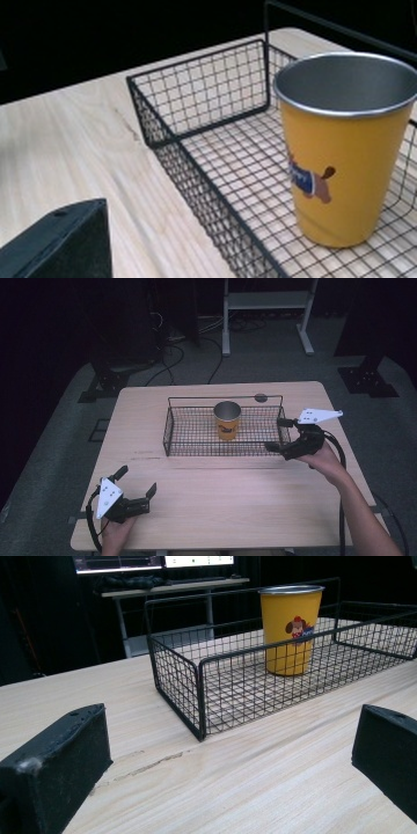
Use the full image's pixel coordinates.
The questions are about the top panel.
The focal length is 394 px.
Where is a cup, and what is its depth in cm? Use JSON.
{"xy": [343, 149], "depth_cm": 21.3}
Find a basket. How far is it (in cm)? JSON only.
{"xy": [199, 84], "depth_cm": 51.6}
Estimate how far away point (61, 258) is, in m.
0.069
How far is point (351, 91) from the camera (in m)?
0.270
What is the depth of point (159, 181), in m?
0.358
